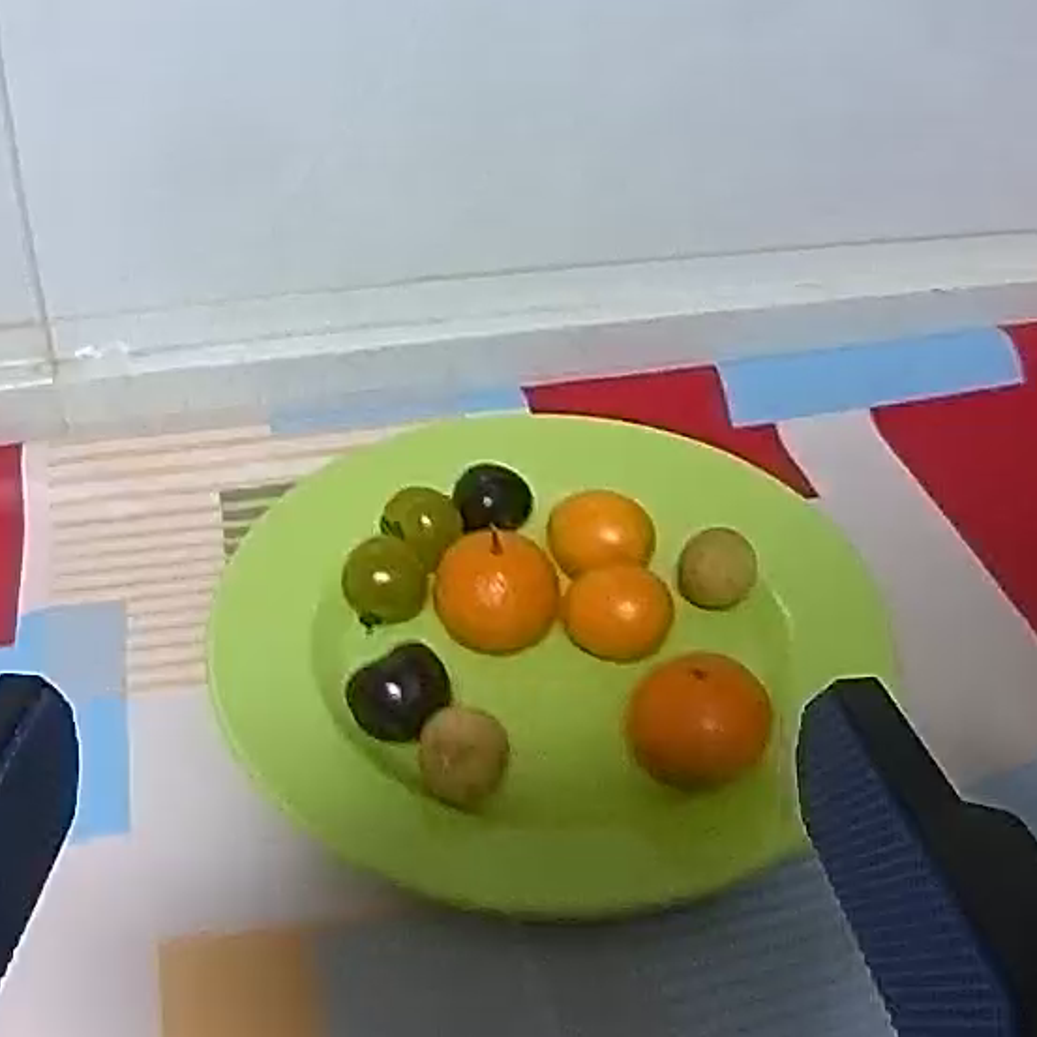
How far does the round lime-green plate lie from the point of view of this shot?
29.9 cm
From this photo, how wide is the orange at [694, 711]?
4.1 cm
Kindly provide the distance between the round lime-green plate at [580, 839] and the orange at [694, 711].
4.7 cm
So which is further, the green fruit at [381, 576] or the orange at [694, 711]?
the green fruit
